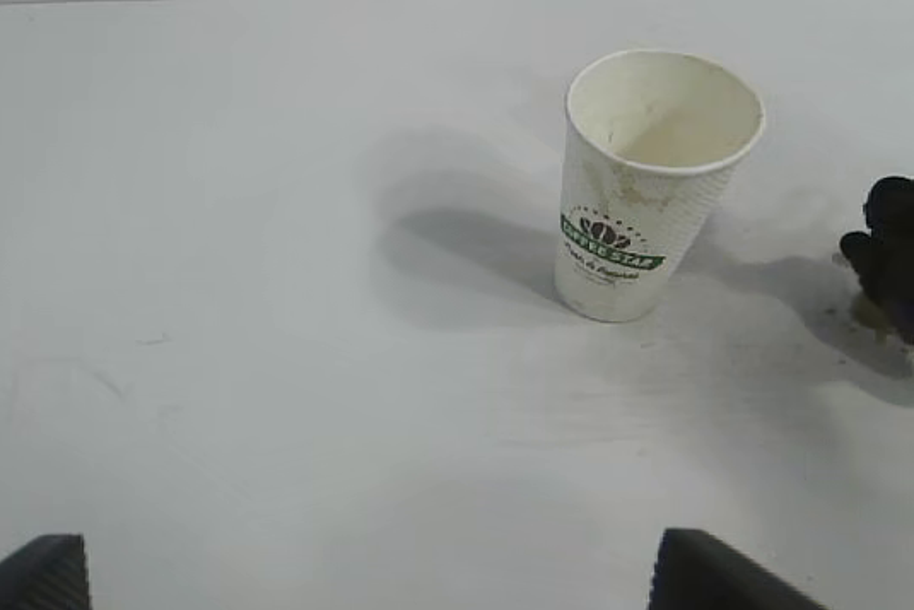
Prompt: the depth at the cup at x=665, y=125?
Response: Approx. 0.42 m

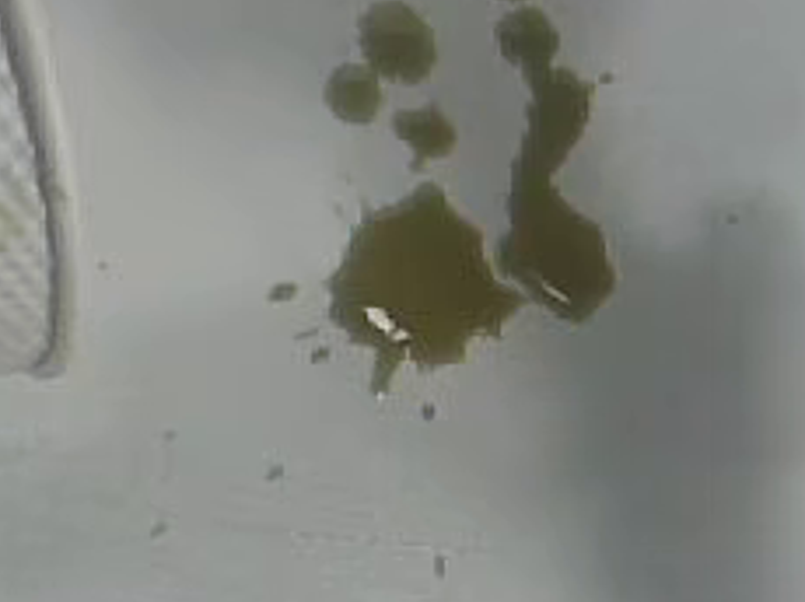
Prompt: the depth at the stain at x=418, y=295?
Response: Approx. 0.35 m

